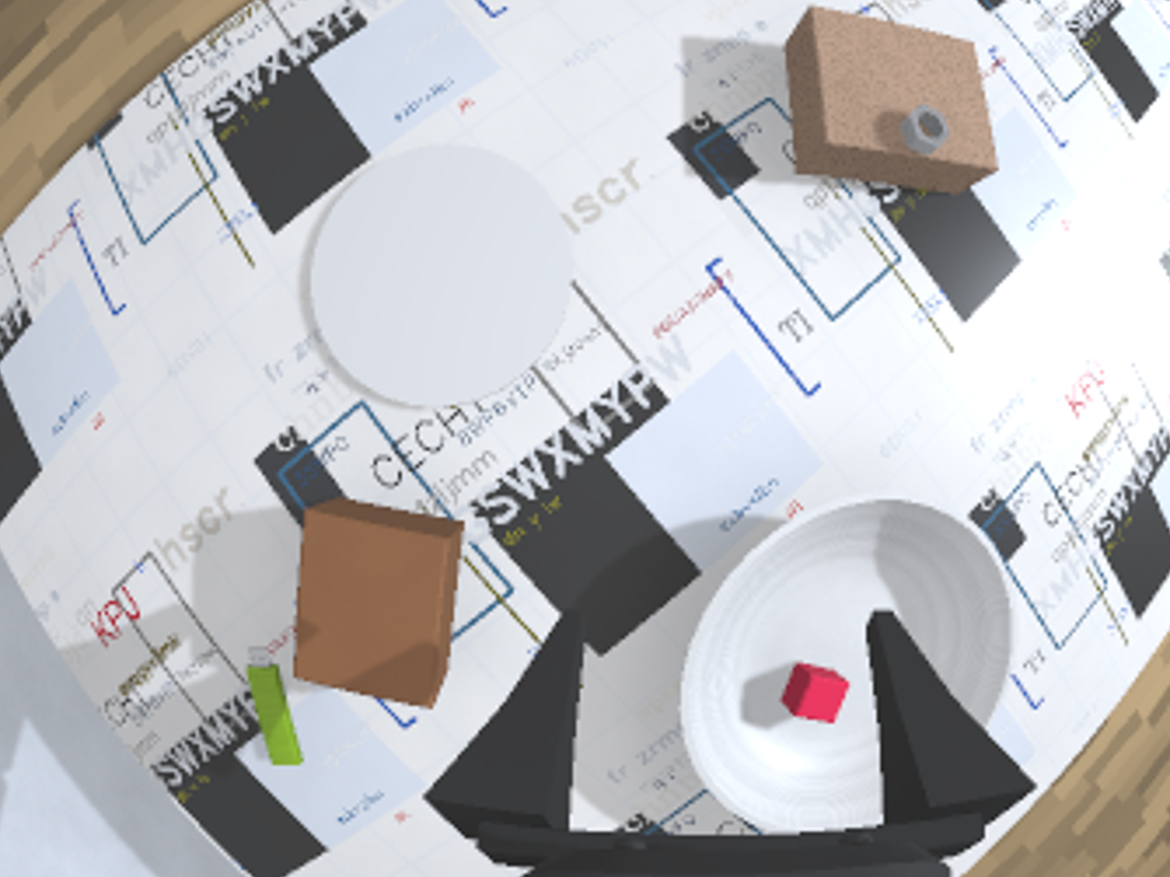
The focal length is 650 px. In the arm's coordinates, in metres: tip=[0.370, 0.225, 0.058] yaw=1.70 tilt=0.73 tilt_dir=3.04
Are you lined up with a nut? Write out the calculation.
Nut: pixel (930, 124)
Spot straight below the gripper: (657, 547)
Offset right in the image ≈ 0.097 m
Offset up in the image ≈ 0.157 m
Image right, in the arm's axes = (cos(yaw), sin(yaw)) = (cos(1.70), sin(1.70)) = (-0.129, 0.992)
Image up, in the arm's axes = (-sin(yaw), cos(yaw)) = (-0.992, -0.129)
Move = offset right · image right + offset up · image up = 0.097 · (-0.129, 0.992) + 0.157 · (-0.992, -0.129) = (-0.168, 0.076) m
New position = tip + move = (0.370, 0.225) + (-0.168, 0.076) = (0.202, 0.301) m
Length of the move = √((-0.168)² + 0.076²) = 0.184 m
Lined up (within 0.02 m)? 0.184 ≥ 0.02, so no
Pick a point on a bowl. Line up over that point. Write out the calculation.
Bowl: pixel (825, 630)
Spot straight below the gripper: (657, 547)
Offset right in the image ≈ 0.064 m
Offset up in the image ≈ -0.035 m
Image right, in the arm's axes = (cos(yaw), sin(yaw)) = (cos(1.70), sin(1.70)) = (-0.129, 0.992)
Image up, in the arm's axes = (-sin(yaw), cos(yaw)) = (-0.992, -0.129)
Move = offset right · image right + offset up · image up = 0.064 · (-0.129, 0.992) + (-0.035) · (-0.992, -0.129) = (0.026, 0.068) m
New position = tip + move = (0.370, 0.225) + (0.026, 0.068) = (0.396, 0.293) m
Length of the move = √(0.026² + 0.068²) = 0.073 m
Already lined up (within 0.02 m)? 0.073 ≥ 0.02, so no
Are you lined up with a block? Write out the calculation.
Block: pixel (815, 693)
Spot straight below the gripper: (657, 547)
Offset right in the image ≈ 0.054 m
Offset up in the image ≈ -0.053 m
Image right, in the arm's axes = (cos(yaw), sin(yaw)) = (cos(1.70), sin(1.70)) = (-0.129, 0.992)
Image up, in the arm's axes = (-sin(yaw), cos(yaw)) = (-0.992, -0.129)
Move = offset right · image right + offset up · image up = 0.054 · (-0.129, 0.992) + (-0.053) · (-0.992, -0.129) = (0.046, 0.060) m
New position = tip + move = (0.370, 0.225) + (0.046, 0.060) = (0.416, 0.285) m
Length of the move = √(0.046² + 0.060²) = 0.076 m
Lined up (within 0.02 m)? 0.076 ≥ 0.02, so no
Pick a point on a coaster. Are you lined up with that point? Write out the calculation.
Coaster: pixel (441, 274)
Spot straight below the gripper: (657, 547)
Offset right in the image ≈ -0.079 m
Offset up in the image ≈ 0.094 m
Image right, in the arm's axes = (cos(yaw), sin(yaw)) = (cos(1.70), sin(1.70)) = (-0.129, 0.992)
Image up, in the arm's axes = (-sin(yaw), cos(yaw)) = (-0.992, -0.129)
Move = offset right · image right + offset up · image up = -0.079 · (-0.129, 0.992) + 0.094 · (-0.992, -0.129) = (-0.083, -0.090) m
New position = tip + move = (0.370, 0.225) + (-0.083, -0.090) = (0.287, 0.135) m
Length of the move = √((-0.083)² + (-0.090)²) = 0.122 m
Lined up (within 0.02 m)? 0.122 ≥ 0.02, so no
